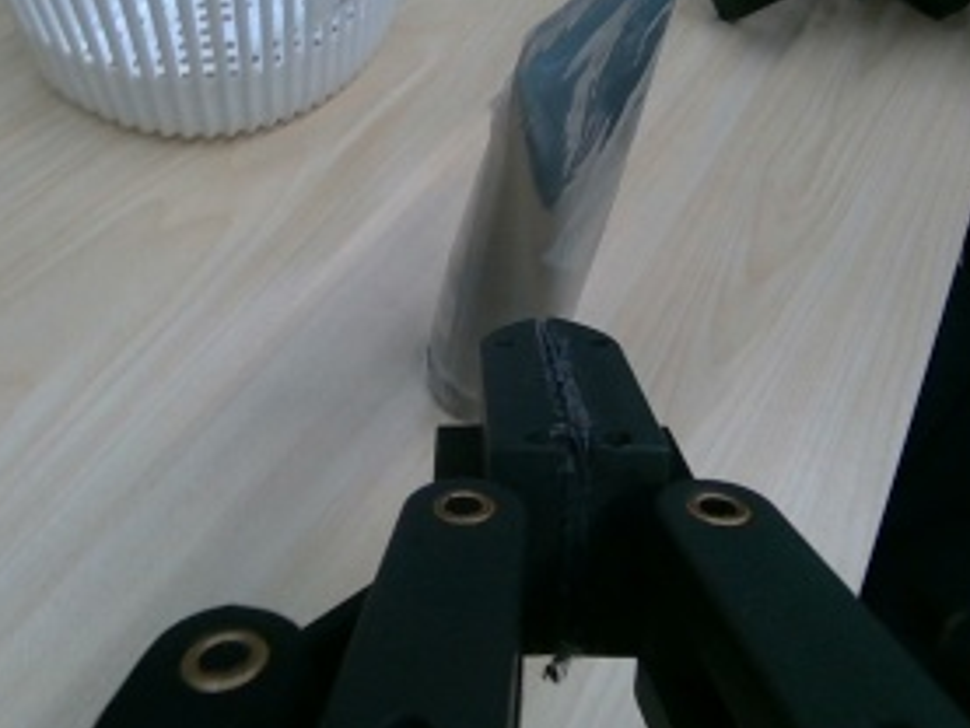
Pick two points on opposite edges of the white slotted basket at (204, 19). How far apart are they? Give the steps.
Real span: about 12.2 cm
Opposite edges: (22, 24), (386, 24)
Span in pixels = 386 - 22 = 364 px
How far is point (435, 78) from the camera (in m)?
0.315
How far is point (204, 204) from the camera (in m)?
0.263
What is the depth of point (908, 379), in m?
0.272
